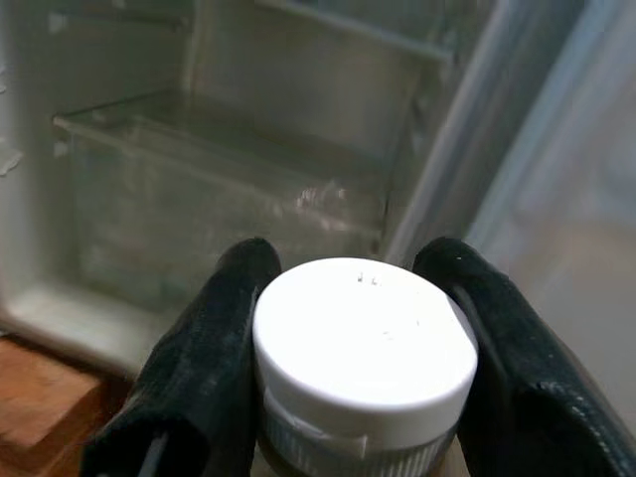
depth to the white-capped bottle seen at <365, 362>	6.0 centimetres
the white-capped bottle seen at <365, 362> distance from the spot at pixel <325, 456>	1.5 centimetres
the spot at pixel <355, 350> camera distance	6.2 centimetres
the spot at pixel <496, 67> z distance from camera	24.8 centimetres
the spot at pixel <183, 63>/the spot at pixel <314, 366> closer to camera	the spot at pixel <314, 366>
